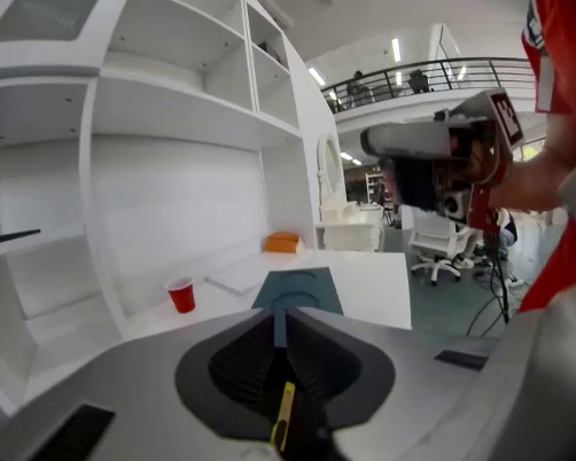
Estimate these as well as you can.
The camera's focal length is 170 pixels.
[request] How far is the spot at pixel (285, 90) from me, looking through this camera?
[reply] about 24.1 in
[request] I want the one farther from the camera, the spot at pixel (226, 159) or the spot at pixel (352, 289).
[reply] the spot at pixel (226, 159)
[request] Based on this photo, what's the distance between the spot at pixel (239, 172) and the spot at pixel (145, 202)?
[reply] about 15.2 in
